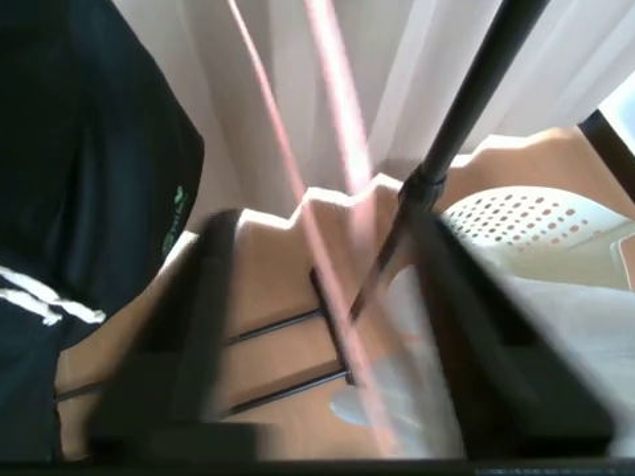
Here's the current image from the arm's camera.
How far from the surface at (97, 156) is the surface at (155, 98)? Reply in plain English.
Measured point to point, the surface at (155, 98) and the surface at (97, 156) are 9.2 cm apart.
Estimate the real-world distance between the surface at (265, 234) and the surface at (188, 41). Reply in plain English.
Taking depth into account, the surface at (265, 234) and the surface at (188, 41) are 69.5 cm apart.
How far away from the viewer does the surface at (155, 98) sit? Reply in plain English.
The surface at (155, 98) has a depth from the camera of 40.7 cm.
